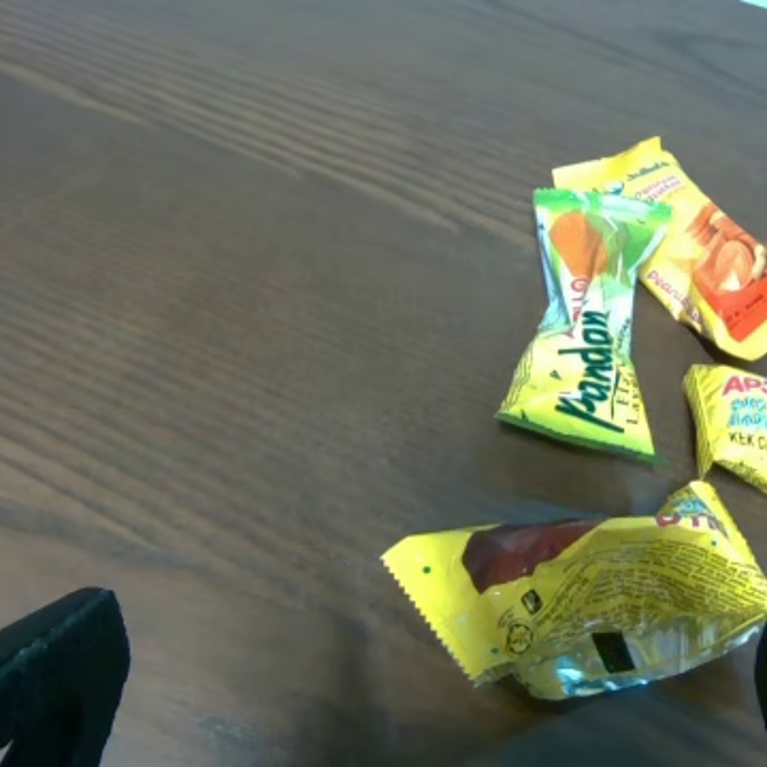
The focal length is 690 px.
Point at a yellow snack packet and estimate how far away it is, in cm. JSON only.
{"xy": [586, 606], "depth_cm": 18.1}
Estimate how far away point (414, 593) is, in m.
0.19
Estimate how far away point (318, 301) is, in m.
0.28
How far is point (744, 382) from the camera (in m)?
0.25
